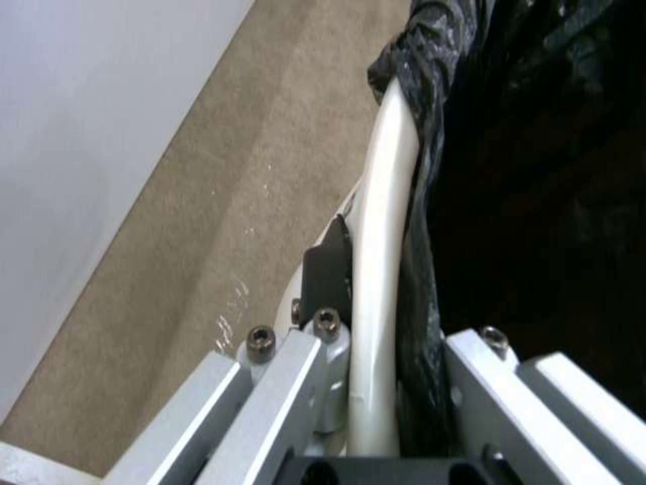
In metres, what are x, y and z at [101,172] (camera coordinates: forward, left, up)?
(0.439, 0.298, 0.070)

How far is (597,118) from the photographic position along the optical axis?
0.166 meters

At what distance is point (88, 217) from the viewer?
1.443 feet

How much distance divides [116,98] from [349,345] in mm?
454

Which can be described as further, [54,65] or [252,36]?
[252,36]

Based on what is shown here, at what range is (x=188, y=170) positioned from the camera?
63.3 cm

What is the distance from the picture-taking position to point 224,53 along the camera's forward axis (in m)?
0.783

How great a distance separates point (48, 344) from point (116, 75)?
0.288 m

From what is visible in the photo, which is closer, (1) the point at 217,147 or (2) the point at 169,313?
(2) the point at 169,313

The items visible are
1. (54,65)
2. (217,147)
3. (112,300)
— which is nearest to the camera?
(54,65)

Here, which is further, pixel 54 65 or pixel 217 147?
pixel 217 147

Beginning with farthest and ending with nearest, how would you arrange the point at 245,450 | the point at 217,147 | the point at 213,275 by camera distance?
1. the point at 217,147
2. the point at 213,275
3. the point at 245,450

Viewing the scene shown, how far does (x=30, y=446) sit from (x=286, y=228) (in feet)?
1.443

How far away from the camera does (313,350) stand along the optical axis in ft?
0.277

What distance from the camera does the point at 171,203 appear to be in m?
0.597

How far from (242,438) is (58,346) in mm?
537

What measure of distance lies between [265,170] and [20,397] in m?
0.465

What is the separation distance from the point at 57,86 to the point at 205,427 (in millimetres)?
371

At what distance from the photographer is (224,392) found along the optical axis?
79 mm

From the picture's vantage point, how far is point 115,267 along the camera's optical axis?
52.4 cm

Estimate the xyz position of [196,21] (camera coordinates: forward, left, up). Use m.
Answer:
(0.580, 0.225, 0.293)

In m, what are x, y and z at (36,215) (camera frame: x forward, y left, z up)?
(0.345, 0.304, 0.021)

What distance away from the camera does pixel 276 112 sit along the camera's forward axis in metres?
0.767
